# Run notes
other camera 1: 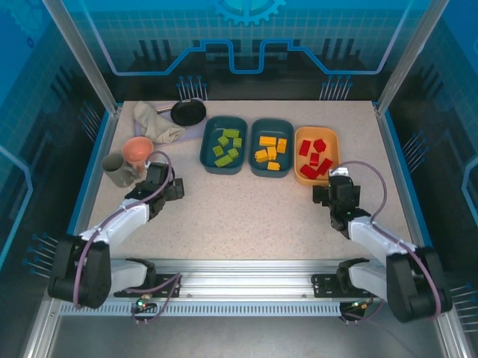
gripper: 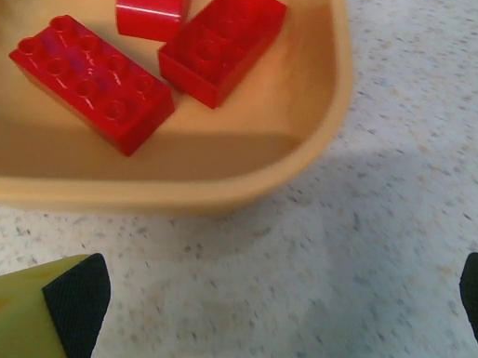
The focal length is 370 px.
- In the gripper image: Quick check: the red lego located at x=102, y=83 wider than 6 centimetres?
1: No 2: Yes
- 1: No
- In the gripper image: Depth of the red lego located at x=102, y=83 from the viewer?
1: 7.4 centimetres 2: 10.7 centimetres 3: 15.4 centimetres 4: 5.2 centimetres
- 3: 15.4 centimetres
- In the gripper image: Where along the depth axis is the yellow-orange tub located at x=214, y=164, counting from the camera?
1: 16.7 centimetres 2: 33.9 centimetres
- 1: 16.7 centimetres
